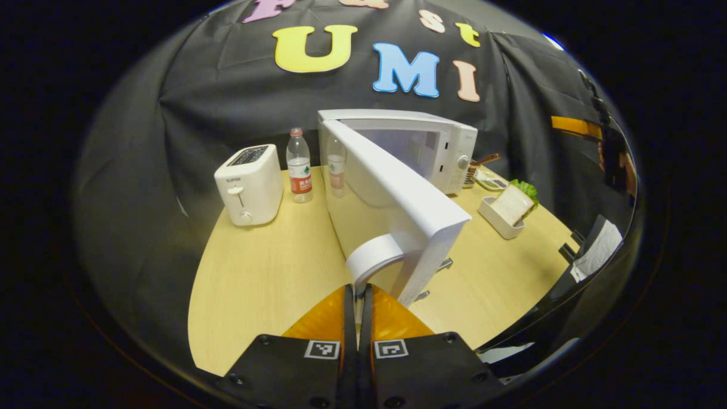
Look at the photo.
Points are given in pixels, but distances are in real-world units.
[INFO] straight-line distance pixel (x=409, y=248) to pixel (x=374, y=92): 80 cm
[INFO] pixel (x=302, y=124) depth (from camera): 64 cm
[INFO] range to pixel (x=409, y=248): 11 cm
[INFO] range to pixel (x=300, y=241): 41 cm
